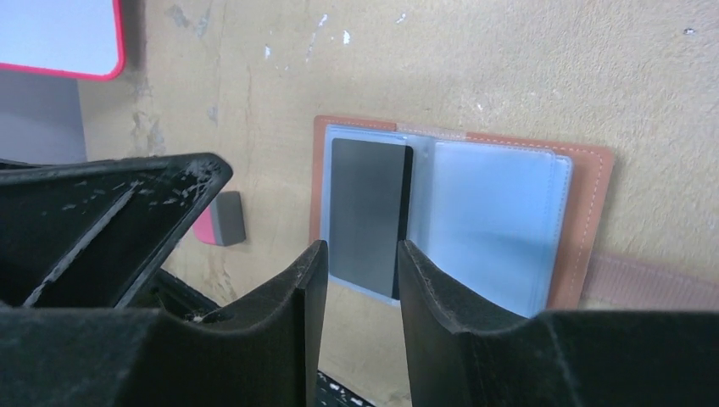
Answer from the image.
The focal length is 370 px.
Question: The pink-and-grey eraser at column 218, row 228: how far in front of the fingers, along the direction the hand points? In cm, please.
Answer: 8.8 centimetres

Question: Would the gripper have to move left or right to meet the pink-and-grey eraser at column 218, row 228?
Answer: left

